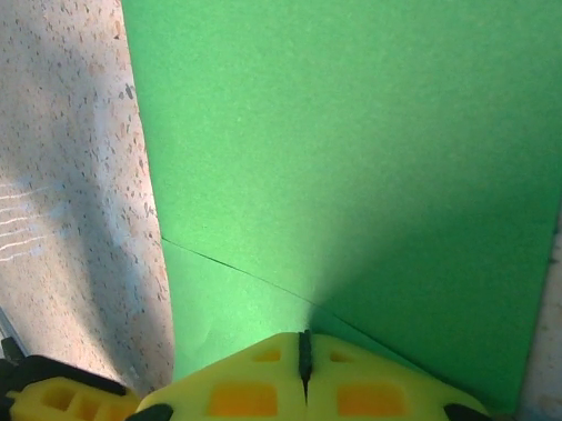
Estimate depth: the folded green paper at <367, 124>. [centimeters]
~7.0 cm.
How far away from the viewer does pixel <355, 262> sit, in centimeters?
~8.0 cm.
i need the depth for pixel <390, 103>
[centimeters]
~6.6 cm.
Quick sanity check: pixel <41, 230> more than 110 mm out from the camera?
Yes.
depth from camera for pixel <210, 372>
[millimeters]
~73 mm.
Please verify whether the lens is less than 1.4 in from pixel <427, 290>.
No.
